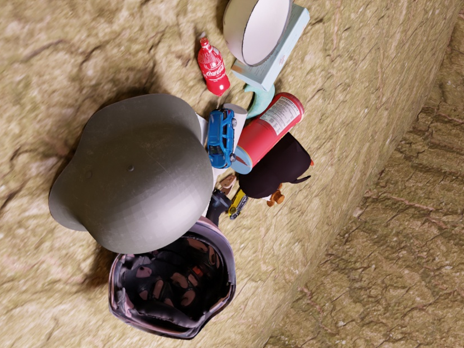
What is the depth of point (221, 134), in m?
0.978
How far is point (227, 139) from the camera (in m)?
1.047
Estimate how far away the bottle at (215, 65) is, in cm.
89.2
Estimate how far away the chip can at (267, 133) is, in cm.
117.7
